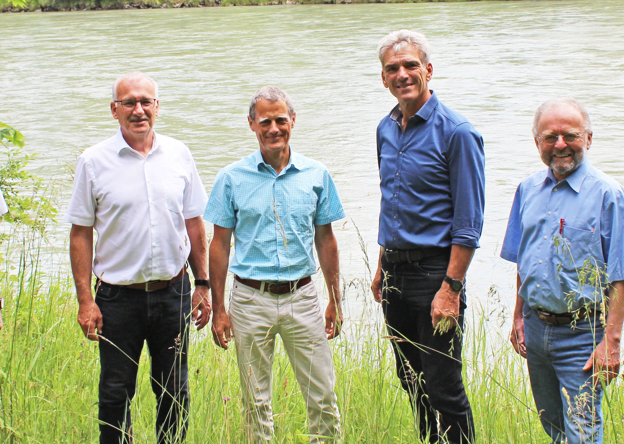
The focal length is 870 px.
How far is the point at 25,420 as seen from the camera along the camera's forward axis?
11.4 ft

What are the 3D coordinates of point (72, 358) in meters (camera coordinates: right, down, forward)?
(-1.20, 0.68, 4.32)

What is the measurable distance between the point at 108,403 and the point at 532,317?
1.66m

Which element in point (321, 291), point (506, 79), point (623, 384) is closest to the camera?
point (623, 384)

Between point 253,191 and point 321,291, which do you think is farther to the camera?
point 321,291

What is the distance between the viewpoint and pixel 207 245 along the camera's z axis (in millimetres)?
4513

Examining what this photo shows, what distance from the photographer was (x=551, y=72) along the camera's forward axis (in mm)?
20286

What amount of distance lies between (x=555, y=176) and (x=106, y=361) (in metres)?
1.85

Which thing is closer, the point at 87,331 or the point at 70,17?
the point at 87,331

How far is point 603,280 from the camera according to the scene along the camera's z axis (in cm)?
299

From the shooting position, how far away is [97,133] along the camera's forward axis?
47.4 feet

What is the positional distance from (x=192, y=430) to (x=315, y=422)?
49 cm

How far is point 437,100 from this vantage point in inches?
138

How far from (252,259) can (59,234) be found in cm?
619

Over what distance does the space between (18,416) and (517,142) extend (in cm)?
1113

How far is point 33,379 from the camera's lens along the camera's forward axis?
379 cm

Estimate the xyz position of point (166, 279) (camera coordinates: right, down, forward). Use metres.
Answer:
(-0.58, 0.23, 3.47)

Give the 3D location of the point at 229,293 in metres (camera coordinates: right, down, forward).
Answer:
(-0.62, 0.53, 6.50)

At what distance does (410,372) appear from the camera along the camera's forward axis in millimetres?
3344

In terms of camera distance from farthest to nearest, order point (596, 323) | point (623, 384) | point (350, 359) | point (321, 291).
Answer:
point (321, 291) → point (350, 359) → point (623, 384) → point (596, 323)

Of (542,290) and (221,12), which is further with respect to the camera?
(221,12)

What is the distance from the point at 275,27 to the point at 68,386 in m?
30.8

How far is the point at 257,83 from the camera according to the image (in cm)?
1950
